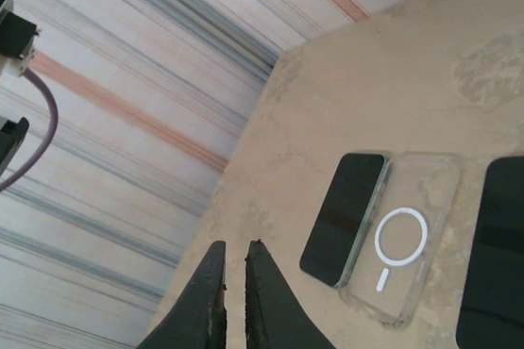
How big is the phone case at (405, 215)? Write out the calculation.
Actual span ~ 15.9 cm
Opposite edges: (370, 315), (428, 153)
Span in pixels = sqrt((428 - 370)**2 + (315 - 153)**2) = 172 px
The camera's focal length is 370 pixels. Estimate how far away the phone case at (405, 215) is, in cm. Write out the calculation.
Distance = focal length * actual span / span in pixels = 370 * 15.9 / 172 = 34.2 cm
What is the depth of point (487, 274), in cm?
25.6
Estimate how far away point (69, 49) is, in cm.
69.9
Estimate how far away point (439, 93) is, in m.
0.385
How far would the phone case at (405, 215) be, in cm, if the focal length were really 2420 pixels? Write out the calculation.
Distance = focal length * actual span / span in pixels = 2420 * 15.9 / 172 = 223.7 cm
